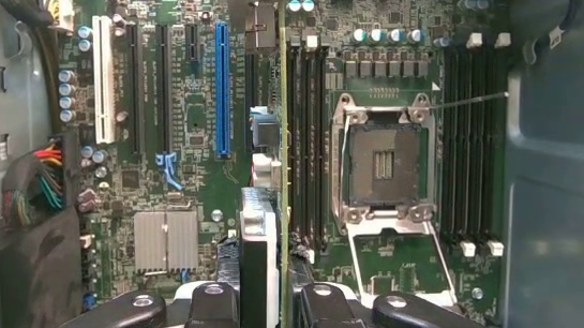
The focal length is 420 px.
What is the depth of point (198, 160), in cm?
30.3
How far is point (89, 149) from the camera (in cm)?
29.5
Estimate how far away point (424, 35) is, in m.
0.301
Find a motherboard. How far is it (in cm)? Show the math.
Position in the image: (166, 99)
Edges: (69, 126), (503, 126)
Size in pixels = 503 - 69 = 434 px
Physical size ≈ 31.3 cm
Distance = focal length * physical size / size in pixels = 420 * 31.3 / 434 = 30.3 cm
